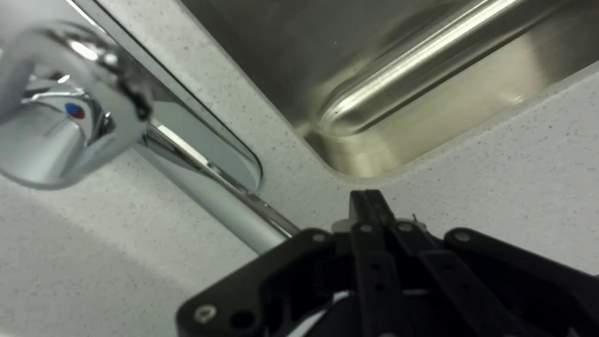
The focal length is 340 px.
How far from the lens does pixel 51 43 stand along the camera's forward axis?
2.71 inches

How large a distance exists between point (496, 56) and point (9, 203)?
435mm

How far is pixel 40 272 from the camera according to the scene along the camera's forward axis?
258mm

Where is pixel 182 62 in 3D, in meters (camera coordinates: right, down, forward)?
(-0.075, -0.068, 0.217)

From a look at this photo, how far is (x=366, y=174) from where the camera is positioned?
299mm

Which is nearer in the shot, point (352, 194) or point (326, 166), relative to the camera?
point (352, 194)

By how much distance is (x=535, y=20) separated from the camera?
1.038 feet

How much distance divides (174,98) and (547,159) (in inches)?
11.18

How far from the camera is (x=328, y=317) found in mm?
88

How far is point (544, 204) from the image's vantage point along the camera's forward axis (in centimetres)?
30.3

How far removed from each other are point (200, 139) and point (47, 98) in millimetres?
115

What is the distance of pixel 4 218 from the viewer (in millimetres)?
256

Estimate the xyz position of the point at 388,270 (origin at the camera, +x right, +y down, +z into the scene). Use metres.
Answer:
(0.024, 0.028, 0.095)

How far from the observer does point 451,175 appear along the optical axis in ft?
0.92

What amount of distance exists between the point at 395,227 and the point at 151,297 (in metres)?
0.28

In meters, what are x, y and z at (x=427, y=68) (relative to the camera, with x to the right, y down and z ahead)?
(0.131, -0.104, 0.352)

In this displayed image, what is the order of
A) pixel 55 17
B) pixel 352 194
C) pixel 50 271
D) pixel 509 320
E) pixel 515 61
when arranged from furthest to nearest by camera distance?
pixel 515 61 > pixel 50 271 > pixel 55 17 > pixel 352 194 > pixel 509 320

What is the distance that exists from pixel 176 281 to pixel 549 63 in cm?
38.8

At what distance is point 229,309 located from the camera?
87mm

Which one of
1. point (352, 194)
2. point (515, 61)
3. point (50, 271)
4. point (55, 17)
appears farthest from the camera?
point (515, 61)

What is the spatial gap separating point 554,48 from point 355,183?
199 mm

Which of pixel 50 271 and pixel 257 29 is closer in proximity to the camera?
pixel 50 271

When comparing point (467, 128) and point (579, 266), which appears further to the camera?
point (579, 266)
